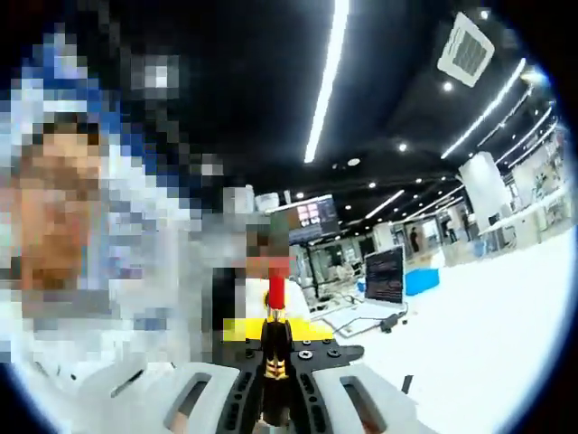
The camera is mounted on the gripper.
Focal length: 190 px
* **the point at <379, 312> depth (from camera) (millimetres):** 660
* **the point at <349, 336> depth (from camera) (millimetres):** 523
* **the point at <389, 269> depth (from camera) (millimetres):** 721
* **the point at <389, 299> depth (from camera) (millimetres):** 679
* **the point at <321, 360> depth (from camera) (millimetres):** 64
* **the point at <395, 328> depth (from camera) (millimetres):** 448
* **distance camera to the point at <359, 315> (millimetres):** 723
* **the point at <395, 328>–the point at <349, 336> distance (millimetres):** 155
